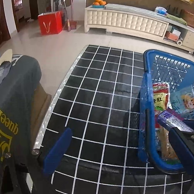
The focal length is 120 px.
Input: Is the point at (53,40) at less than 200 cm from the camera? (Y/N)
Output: Y
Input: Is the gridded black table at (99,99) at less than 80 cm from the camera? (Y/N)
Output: Y
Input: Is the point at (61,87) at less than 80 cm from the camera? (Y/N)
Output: Y
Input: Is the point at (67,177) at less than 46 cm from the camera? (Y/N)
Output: Y
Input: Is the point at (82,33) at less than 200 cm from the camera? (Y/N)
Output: Y
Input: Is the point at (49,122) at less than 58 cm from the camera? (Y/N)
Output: Y
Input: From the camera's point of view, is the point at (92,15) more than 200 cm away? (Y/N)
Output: N
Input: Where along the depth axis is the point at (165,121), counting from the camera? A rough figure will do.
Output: 16 cm
